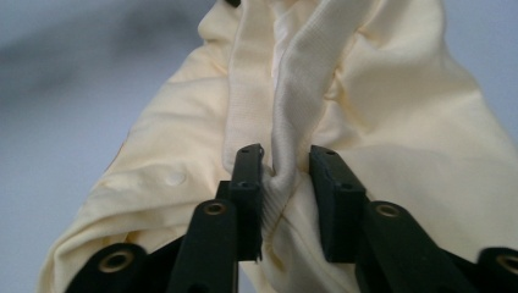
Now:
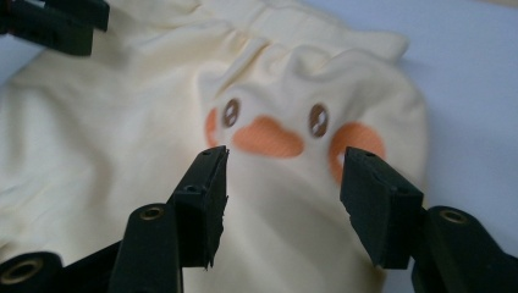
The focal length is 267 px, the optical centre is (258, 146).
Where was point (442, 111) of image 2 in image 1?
out of view
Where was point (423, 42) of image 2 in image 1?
out of view
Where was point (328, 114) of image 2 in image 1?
out of view
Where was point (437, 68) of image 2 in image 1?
out of view
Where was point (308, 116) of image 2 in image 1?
out of view
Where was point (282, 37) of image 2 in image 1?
out of view
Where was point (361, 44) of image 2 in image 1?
out of view
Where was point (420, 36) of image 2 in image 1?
out of view
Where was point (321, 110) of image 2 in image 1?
out of view
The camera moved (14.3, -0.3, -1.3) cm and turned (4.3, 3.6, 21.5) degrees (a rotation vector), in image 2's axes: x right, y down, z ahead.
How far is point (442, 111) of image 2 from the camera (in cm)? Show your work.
In image 1: out of view, so can't triangulate
Depth by eye ≈ 15.3 cm
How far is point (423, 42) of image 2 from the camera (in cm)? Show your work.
In image 1: out of view, so can't triangulate
Depth by eye ≈ 18.0 cm
